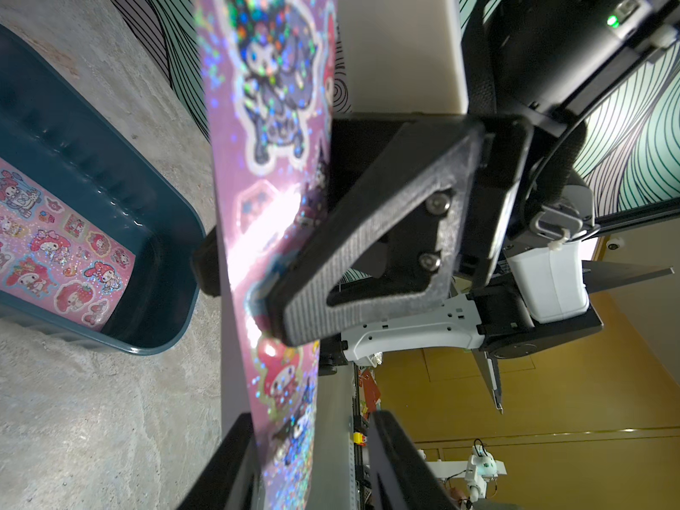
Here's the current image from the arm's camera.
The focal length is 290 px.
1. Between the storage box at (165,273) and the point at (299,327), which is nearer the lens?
point at (299,327)
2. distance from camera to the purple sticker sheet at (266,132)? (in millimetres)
62
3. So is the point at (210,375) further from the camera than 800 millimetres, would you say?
no
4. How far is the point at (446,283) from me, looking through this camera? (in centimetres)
12.0
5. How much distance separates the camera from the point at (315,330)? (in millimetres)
80
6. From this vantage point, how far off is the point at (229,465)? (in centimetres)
6.6
